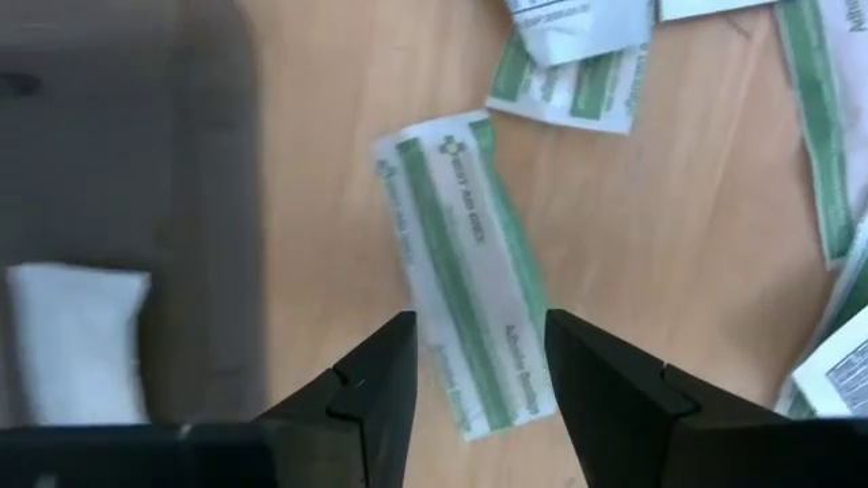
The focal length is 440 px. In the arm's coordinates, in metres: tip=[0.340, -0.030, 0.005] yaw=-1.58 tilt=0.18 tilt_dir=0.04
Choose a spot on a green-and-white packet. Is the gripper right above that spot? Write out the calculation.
Green-and-white packet: at (480, 304)
Going straight down, the gripper lands at: (475, 314)
Offset right in the picture ≈ 0.002 m
Offset up in the picture ≈ 0.003 m
Picture right, in the arm's axes = (cos(yaw), sin(yaw)) = (cos(-1.58), sin(-1.58)) = (-0.009, -1.000)
Picture up, in the arm's axes = (-sin(yaw), cos(yaw)) = (1.000, -0.009)
Move = offset right × picture right + offset up × picture up = 0.002 × (-0.009, -1.000) + 0.003 × (1.000, -0.009) = (0.003, -0.002) m
New position = tip + move = (0.340, -0.030) + (0.003, -0.002) = (0.343, -0.032) m
Distance to move = √(0.003² + (-0.002)²) = 0.004 m
Lined up (within 0.02 m)? 0.004 < 0.02, so yes
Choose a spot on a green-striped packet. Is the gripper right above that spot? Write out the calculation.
Green-striped packet: at (579, 95)
Going straight down, the gripper lands at: (475, 314)
Offset right in the picture ≈ 0.023 m
Offset up in the picture ≈ 0.055 m
Picture right, in the arm's axes = (cos(yaw), sin(yaw)) = (cos(-1.58), sin(-1.58)) = (-0.009, -1.000)
Picture up, in the arm's axes = (-sin(yaw), cos(yaw)) = (1.000, -0.009)
Move = offset right × picture right + offset up × picture up = 0.023 × (-0.009, -1.000) + 0.055 × (1.000, -0.009) = (0.055, -0.023) m
New position = tip + move = (0.340, -0.030) + (0.055, -0.023) = (0.395, -0.053) m
Distance to move = √(0.055² + (-0.023)²) = 0.060 m
Lined up (within 0.02 m)? 0.060 ≥ 0.02, so no
